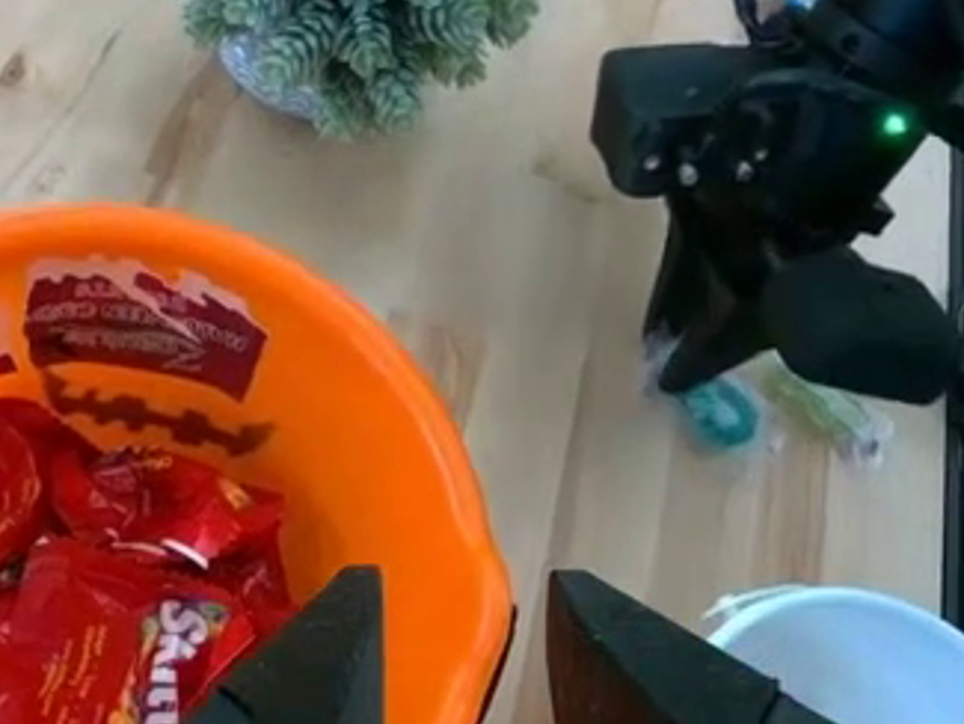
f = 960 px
Input: Image-frame direction for moving the small teal candy seen at (719,407) into line with the gripper: left or right?
a. right b. left
Output: b
Input: After a forward step of 12 cm, would the gripper's fingertips sit short of the small teal candy seen at (719,407)?
a. No b. Yes
Output: b
